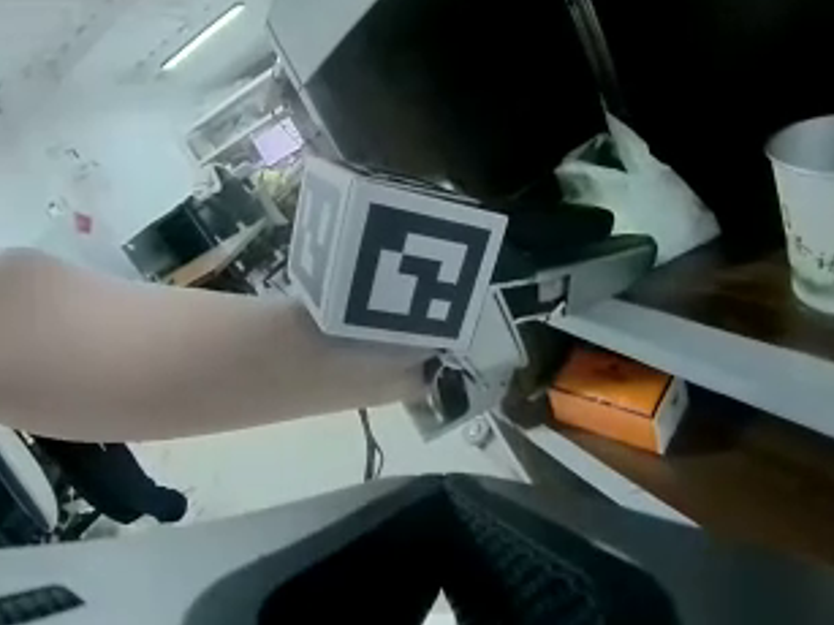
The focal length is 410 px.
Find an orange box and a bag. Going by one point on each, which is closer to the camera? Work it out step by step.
Orange box: pixel (618, 395), depth ≈ 42.3 cm
Bag: pixel (647, 197), depth ≈ 25.3 cm
Compare the depths: 25.3 < 42.3
Closer to the camera: bag
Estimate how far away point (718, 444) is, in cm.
37.5
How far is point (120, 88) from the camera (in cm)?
338.4
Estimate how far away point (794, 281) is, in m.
0.183
